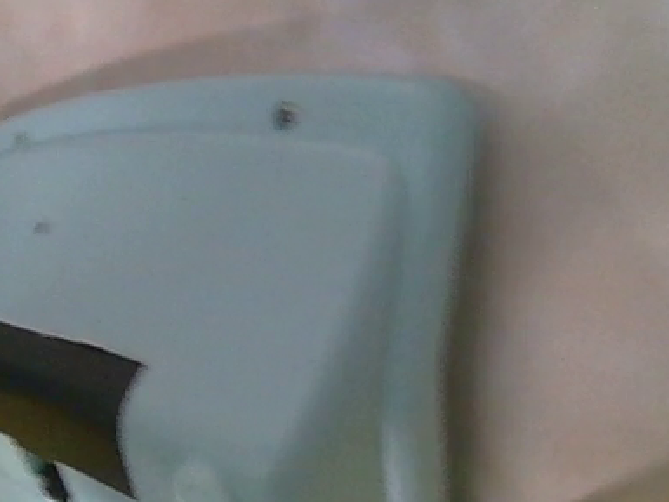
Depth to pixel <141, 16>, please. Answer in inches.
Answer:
4.8 inches
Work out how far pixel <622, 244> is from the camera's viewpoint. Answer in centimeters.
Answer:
8.0 centimeters
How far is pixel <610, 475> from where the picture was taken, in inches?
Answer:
3.3 inches
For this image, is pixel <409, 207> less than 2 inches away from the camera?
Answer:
No
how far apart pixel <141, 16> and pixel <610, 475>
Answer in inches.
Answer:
4.0 inches
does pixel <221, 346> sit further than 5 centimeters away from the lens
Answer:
Yes
